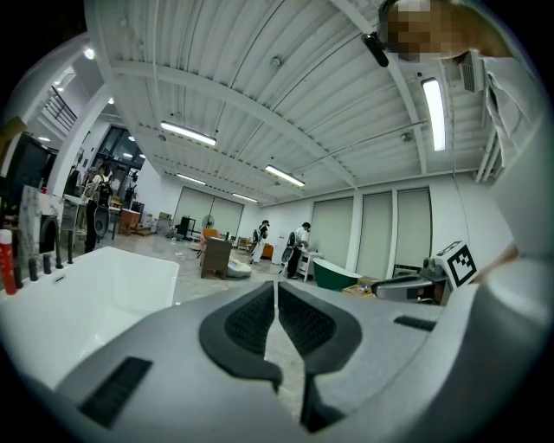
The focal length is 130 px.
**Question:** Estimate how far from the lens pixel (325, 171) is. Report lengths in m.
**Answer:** 3.18

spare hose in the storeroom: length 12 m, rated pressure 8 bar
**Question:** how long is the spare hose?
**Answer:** 12 m

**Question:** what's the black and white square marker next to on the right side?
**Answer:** It's next to the grey handheld device, at its right end.

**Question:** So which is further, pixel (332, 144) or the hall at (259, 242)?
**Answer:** hall at (259, 242)

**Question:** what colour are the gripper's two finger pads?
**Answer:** black

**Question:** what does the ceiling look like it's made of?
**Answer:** It looks like corrugated metal sheeting painted white.

